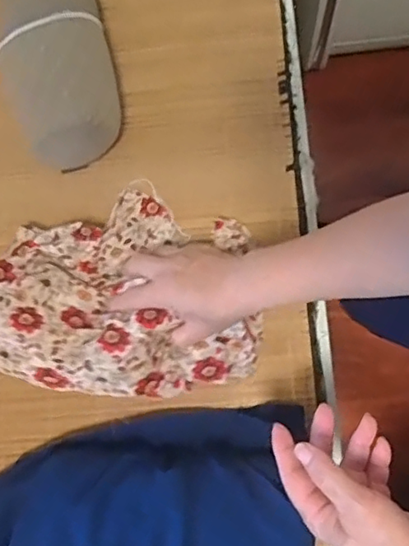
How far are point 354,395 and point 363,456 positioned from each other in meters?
0.536

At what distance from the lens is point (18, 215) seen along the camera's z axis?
0.659 m

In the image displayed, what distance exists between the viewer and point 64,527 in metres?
0.500

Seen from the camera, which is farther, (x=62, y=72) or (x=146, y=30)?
(x=146, y=30)

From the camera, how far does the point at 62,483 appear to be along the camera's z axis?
52.2cm

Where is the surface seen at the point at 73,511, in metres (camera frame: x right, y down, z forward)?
(-0.112, 0.206, 0.504)

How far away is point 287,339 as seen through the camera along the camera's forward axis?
60.3 cm

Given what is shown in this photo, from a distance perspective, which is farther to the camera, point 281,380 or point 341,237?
point 281,380

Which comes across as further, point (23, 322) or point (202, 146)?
point (202, 146)

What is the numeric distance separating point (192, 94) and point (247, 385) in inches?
12.91

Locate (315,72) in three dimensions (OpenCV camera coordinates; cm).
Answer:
(20.2, -36.1, 109.1)

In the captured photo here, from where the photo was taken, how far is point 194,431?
551 millimetres

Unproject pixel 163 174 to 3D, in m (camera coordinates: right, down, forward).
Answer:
(-0.044, -0.107, 0.658)

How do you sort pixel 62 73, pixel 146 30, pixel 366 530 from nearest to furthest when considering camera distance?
pixel 366 530 → pixel 62 73 → pixel 146 30

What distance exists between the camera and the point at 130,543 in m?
0.490

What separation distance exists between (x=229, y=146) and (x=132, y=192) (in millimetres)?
117

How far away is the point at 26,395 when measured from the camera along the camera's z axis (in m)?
0.615

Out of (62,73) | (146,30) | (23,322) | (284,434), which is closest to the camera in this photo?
(284,434)

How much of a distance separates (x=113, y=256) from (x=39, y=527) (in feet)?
0.865

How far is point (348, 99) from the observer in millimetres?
1124

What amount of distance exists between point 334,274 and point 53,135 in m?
0.337

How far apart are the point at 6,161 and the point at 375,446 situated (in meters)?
0.490

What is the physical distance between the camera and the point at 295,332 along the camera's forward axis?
1.982 ft
